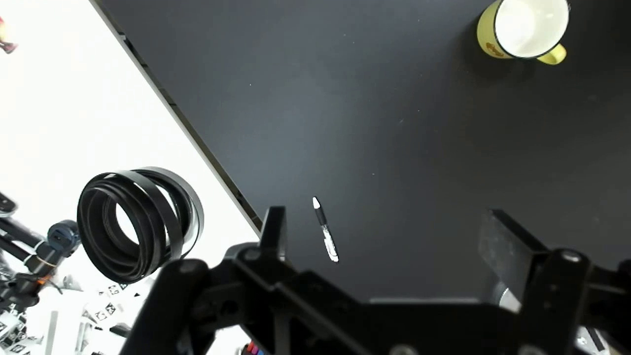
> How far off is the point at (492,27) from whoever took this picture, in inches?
19.0 inches.
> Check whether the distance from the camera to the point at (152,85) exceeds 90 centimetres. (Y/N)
N.
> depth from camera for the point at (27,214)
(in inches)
28.5 inches.
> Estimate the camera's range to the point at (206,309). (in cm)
10.8 centimetres.
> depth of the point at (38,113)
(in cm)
66.1 centimetres.
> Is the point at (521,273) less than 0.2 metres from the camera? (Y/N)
Y.
